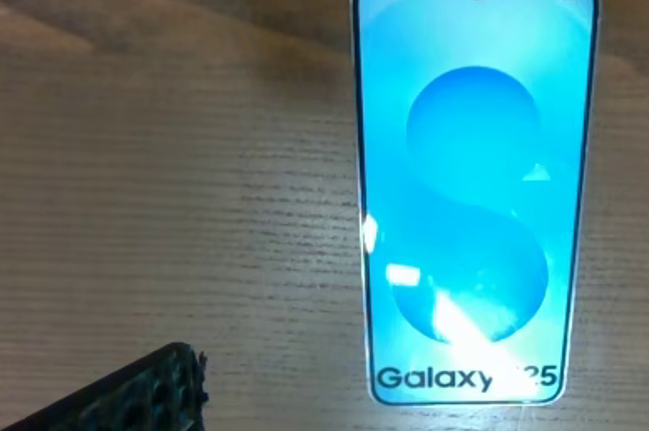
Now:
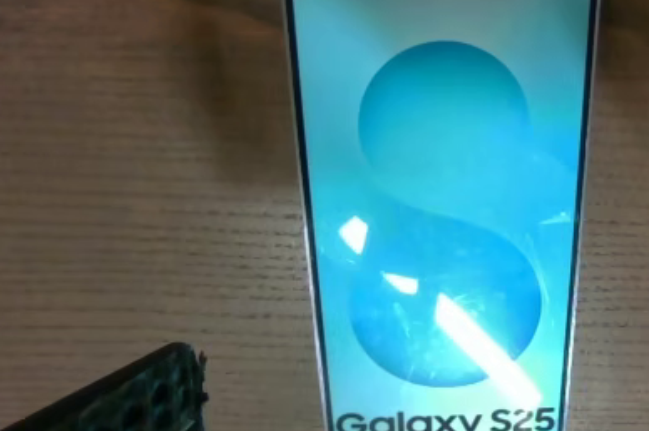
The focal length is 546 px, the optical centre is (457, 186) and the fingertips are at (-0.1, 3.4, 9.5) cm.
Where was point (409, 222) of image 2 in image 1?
[443, 210]
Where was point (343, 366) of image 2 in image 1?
[385, 327]
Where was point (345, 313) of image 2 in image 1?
[388, 282]
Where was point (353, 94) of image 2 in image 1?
[403, 106]
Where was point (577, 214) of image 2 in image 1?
[578, 206]
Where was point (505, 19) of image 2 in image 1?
[524, 50]
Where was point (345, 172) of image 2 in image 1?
[395, 168]
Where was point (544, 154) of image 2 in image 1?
[552, 158]
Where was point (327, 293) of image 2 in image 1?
[375, 265]
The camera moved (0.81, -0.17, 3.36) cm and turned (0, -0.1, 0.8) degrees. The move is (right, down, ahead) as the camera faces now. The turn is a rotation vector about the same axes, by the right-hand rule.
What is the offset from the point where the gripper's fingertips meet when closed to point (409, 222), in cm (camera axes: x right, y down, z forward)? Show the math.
In image 1: (443, 210)
Lens distortion: small
With the camera's turn undone = (443, 210) rotated by (0, 0.1, -0.8) degrees = (444, 210)
Parallax in x = 444 - 409 = 35 px
Pixels from centre = 444 - 457 = -13 px
Depth = (focal length * move right - pixels from centre * move ahead) / parallax = (546 * 0.81 - (-13) * 3.36) / 35 = (442.26 - (-43.68)) / 35 = 485.94 / 35 = 13.9 cm
Right of the camera = (x - centre x) * depth / focal length = (409 - 457) * 13.9 / 546 = -1.2 cm
Down from the camera = (y - centre y) * depth / focal length = (222 - 186) * 13.9 / 546 = 0.9 cm
From the fingertips = (right, down, depth) - fingertips = (-1.2, 0.9, 13.9) - (-0.1, 3.4, 9.5) = (-1.1, -2.5, 4.4) cm
Would closing now pinch that exact spot? no
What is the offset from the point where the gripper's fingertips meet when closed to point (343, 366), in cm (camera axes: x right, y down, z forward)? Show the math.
In image 1: (385, 327)
Lens distortion: small
With the camera's turn undone = (385, 327) rotated by (0, 0.1, -0.8) degrees = (388, 328)
Parallax in x = 388 - 343 = 45 px
Pixels from centre = 388 - 457 = -69 px
Depth = (focal length * move right - pixels from centre * move ahead) / parallax = (546 * 0.81 - (-69) * 3.36) / 45 = (442.26 - (-231.84)) / 45 = 674.1 / 45 = 15.0 cm
Right of the camera = (x - centre x) * depth / focal length = (343 - 457) * 15.0 / 546 = -3.1 cm
Down from the camera = (y - centre y) * depth / focal length = (366 - 186) * 15.0 / 546 = 4.9 cm
From the fingertips = (right, down, depth) - fingertips = (-3.1, 4.9, 15.0) - (-0.1, 3.4, 9.5) = (-3.0, 1.5, 5.5) cm
Would closing now pinch that exact spot? no
